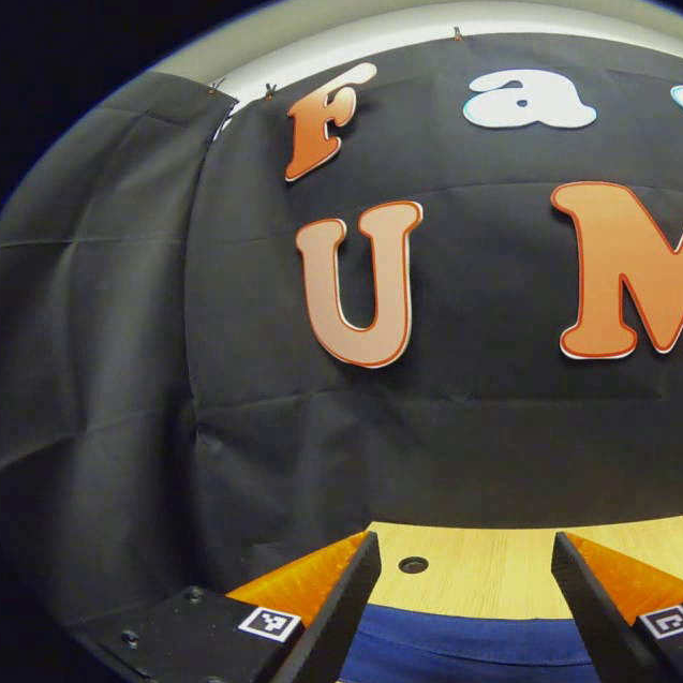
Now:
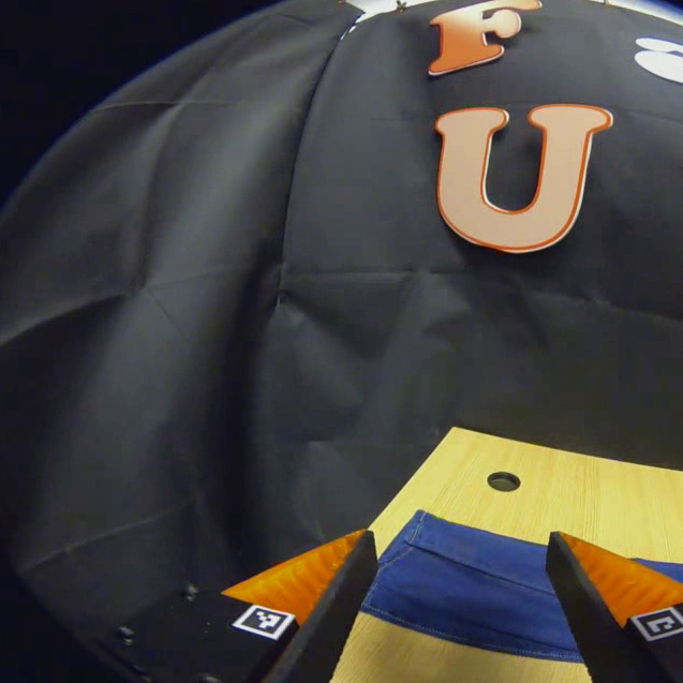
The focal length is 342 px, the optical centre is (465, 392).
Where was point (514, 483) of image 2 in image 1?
[423, 565]
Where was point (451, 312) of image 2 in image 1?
[343, 425]
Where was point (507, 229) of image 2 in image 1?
[364, 347]
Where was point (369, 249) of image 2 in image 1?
[257, 381]
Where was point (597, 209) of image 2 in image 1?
[432, 310]
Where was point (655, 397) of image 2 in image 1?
[539, 470]
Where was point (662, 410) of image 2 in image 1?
[550, 480]
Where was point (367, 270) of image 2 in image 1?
[260, 400]
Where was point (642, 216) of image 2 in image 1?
[478, 305]
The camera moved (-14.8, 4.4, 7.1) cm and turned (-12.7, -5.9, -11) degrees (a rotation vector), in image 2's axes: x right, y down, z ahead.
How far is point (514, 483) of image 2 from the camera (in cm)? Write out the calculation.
In image 1: (423, 565)
Lens distortion: too large to triangulate
Depth by eye ≈ 52.6 cm
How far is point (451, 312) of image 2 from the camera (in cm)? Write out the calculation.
In image 1: (343, 425)
Lens distortion: too large to triangulate
Depth by eye ≈ 55.0 cm
